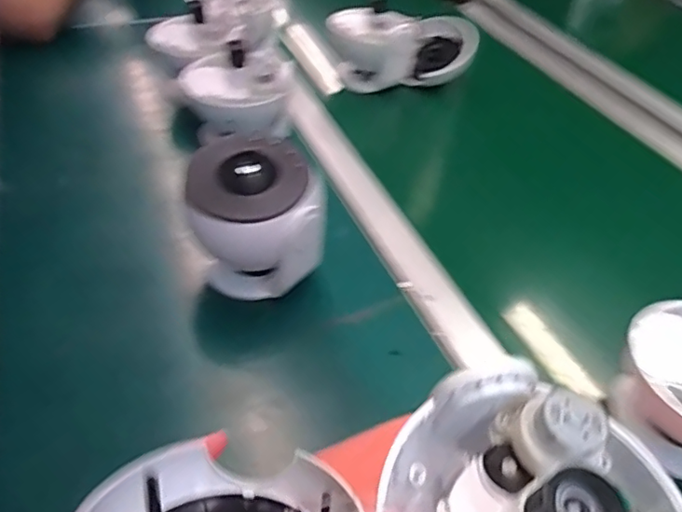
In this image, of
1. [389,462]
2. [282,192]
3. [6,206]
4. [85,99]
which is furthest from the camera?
[85,99]

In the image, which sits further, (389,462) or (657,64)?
(657,64)

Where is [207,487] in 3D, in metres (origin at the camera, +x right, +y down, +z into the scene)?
(-0.065, 0.111, 0.262)

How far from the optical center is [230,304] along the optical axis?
48.9 cm

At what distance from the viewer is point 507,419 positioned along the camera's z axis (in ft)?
0.747

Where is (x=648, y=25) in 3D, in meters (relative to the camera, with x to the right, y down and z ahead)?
(0.871, -0.651, 1.559)

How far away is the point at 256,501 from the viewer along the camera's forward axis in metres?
0.266

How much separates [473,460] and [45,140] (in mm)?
595

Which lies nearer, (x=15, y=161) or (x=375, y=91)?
(x=15, y=161)

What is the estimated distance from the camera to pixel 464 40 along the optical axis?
768 millimetres

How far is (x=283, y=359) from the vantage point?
0.473m

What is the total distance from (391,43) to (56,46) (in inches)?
19.21

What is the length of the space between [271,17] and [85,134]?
0.307 metres

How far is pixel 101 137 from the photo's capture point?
646 mm

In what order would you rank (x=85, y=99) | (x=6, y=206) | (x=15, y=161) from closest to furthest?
(x=6, y=206) < (x=15, y=161) < (x=85, y=99)

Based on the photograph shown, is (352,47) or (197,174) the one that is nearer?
(197,174)

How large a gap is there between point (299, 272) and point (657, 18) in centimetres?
154.6

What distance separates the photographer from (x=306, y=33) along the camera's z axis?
224.5 cm

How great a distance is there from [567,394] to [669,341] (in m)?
0.250

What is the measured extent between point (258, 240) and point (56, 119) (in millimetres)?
393

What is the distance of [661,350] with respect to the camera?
402mm

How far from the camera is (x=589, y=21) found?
126.7 centimetres

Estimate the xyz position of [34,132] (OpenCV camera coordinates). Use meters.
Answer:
(-0.355, -0.143, 0.624)
